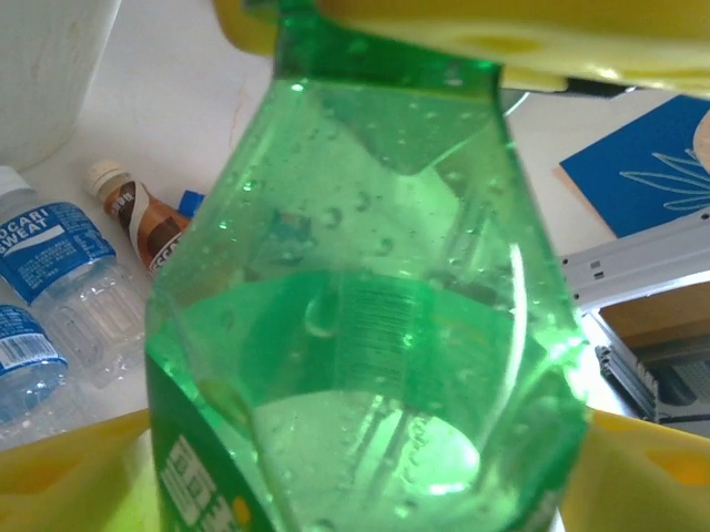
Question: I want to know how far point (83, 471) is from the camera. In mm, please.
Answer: Depth: 66 millimetres.

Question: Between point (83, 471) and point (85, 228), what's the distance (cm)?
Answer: roughly 27.2 centimetres

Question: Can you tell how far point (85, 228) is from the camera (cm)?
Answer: It's roughly 29.2 centimetres from the lens.

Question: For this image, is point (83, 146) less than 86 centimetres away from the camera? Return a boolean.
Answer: true

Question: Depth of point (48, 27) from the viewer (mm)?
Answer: 221 millimetres from the camera.

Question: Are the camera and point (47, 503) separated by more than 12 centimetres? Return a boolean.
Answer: false

